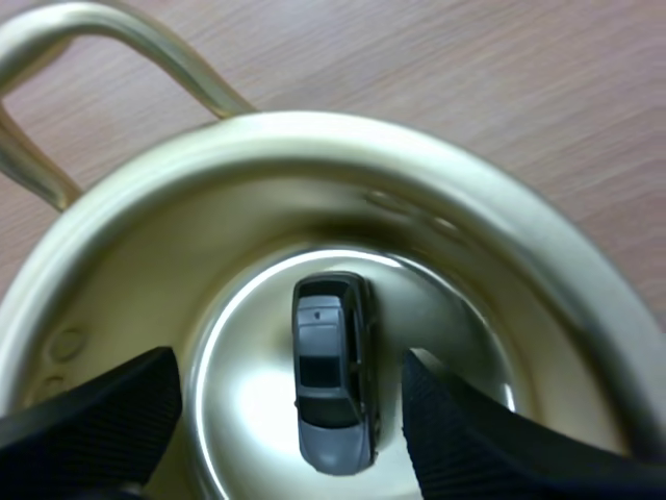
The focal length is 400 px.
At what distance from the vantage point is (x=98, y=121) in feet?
0.573

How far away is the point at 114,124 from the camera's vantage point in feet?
0.565

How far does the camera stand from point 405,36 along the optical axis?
0.448 feet

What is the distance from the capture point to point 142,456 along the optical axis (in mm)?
93

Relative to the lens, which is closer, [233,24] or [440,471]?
[440,471]

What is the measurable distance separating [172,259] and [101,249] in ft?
0.075

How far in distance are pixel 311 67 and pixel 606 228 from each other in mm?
112

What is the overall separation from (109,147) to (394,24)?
0.418 ft

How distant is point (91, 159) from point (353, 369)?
0.478ft

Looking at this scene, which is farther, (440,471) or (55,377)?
(55,377)

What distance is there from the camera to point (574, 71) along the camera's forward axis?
12.0 centimetres

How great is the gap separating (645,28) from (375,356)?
0.127 metres

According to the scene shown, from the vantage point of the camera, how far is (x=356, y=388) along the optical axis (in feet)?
0.405

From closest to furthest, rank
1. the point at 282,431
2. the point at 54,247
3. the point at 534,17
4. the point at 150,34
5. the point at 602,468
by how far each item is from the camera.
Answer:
the point at 602,468, the point at 150,34, the point at 54,247, the point at 534,17, the point at 282,431

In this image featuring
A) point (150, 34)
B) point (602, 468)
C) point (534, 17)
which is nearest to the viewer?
point (602, 468)

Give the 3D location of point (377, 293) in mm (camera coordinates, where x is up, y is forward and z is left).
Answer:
(-13, 138, -14)

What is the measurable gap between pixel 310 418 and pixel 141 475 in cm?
5.0

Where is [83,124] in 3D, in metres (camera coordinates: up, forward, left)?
(0.057, 0.177, 0.112)

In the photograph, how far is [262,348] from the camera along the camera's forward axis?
14.9 centimetres

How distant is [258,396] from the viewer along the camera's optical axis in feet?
0.490

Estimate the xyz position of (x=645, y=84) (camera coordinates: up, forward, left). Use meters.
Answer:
(0.049, 0.115, -0.089)

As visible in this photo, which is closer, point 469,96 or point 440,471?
point 440,471

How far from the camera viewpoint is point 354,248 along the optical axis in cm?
13.9
